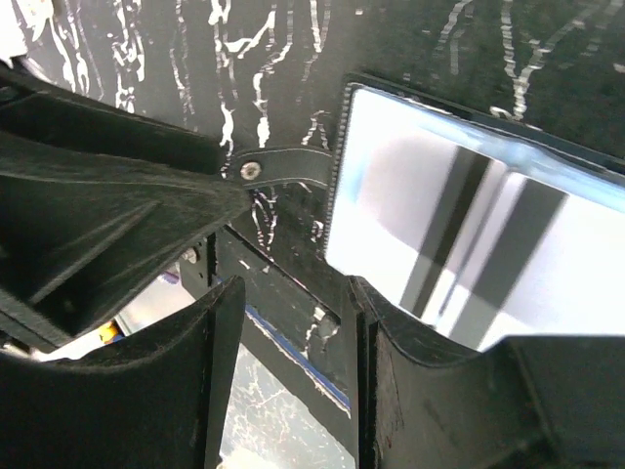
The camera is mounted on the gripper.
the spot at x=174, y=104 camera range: 27.4 cm
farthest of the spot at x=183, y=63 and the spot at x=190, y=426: the spot at x=183, y=63
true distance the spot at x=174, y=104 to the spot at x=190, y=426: 24.7 cm
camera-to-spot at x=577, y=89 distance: 11.5 cm
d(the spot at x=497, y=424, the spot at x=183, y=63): 26.6 cm
